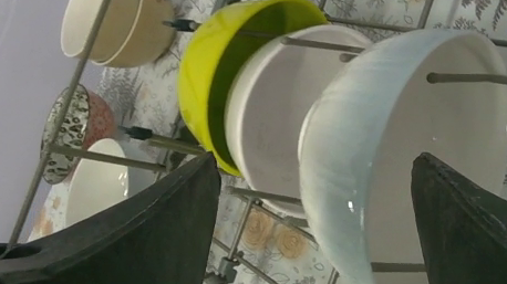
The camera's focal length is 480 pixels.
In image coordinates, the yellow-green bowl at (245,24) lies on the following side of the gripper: left.
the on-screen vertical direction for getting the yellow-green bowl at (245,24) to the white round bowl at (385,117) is down
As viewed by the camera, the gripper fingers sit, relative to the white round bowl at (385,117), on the left.
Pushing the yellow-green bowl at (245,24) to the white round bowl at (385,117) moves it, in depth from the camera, closer
